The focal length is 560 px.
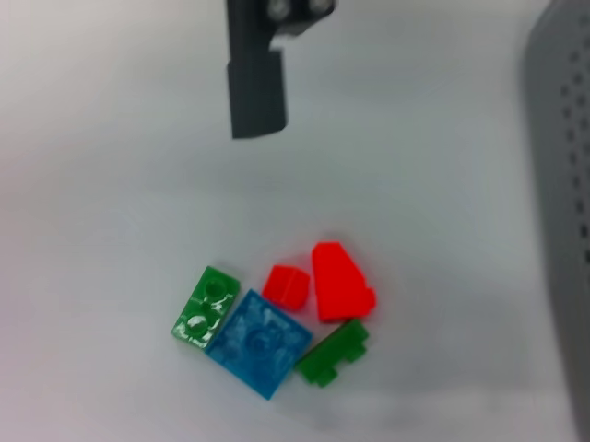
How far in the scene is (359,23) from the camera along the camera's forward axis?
28.2 centimetres

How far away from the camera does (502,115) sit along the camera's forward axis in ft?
0.90

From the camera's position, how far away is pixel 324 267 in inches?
9.27

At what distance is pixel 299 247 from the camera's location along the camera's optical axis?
24.8 cm

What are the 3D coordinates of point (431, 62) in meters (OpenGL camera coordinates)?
(0.065, 0.081, -0.280)

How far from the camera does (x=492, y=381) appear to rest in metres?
0.24

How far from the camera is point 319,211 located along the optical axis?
0.25 metres

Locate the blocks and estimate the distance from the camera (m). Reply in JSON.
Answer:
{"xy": [263, 343], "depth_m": 0.228}

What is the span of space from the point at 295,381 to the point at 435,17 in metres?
0.19

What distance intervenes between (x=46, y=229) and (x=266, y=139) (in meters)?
0.10

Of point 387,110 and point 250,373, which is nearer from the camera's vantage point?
point 250,373

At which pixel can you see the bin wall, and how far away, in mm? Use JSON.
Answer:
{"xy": [562, 184], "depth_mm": 231}

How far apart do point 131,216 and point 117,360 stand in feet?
0.20

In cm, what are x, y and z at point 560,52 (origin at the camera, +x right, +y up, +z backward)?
(10.8, 7.1, -23.4)

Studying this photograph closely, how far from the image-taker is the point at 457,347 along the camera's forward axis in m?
0.24

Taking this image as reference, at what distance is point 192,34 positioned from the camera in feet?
0.89

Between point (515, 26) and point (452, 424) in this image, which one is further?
point (515, 26)

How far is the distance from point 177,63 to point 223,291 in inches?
4.42
